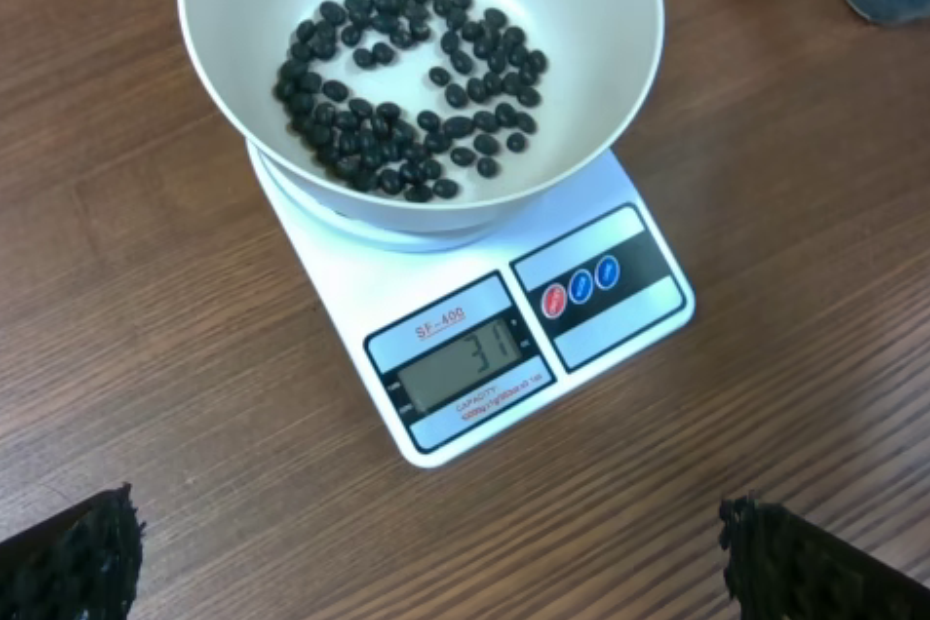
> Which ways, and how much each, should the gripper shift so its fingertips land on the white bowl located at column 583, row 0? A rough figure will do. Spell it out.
Six centimetres right / seven centimetres up / twenty-two centimetres forward
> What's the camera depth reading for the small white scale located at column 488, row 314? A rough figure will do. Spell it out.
Twenty-eight centimetres
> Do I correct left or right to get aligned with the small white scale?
Right
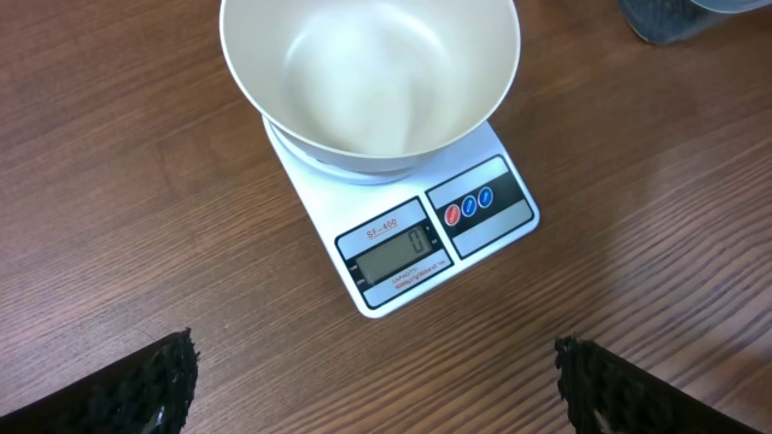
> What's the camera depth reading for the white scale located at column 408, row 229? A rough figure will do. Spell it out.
Twenty-seven centimetres
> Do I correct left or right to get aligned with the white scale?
Right
